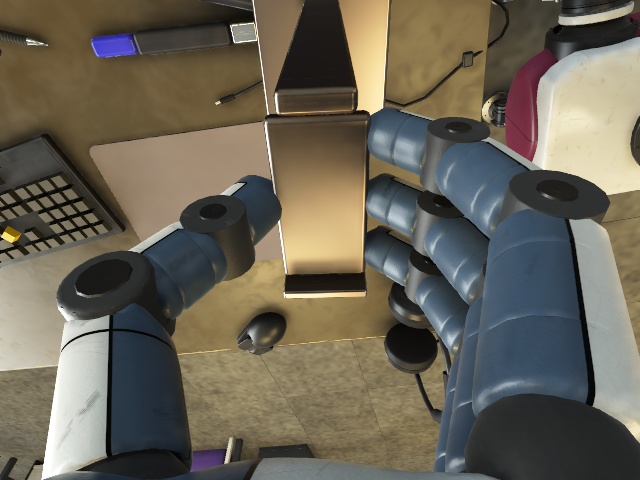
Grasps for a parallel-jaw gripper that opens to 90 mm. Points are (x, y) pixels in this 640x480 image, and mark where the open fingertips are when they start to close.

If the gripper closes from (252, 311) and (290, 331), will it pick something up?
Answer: Yes

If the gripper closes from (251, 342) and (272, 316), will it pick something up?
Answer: No

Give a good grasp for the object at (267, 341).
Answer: [[251, 313], [285, 333]]

